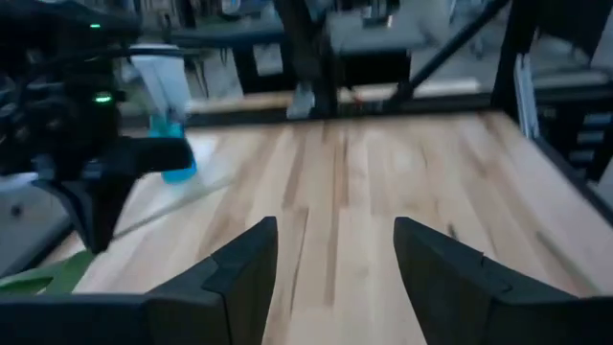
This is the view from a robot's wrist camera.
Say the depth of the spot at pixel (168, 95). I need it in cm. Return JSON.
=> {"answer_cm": 308.8}
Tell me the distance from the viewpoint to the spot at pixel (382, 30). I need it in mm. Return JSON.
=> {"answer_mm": 1043}
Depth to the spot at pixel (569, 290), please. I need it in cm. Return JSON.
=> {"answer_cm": 30.2}
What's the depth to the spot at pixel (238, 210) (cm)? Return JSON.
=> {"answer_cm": 46.6}
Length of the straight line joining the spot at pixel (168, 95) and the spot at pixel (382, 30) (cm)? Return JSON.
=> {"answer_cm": 265.2}
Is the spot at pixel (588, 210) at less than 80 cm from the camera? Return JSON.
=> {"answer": true}
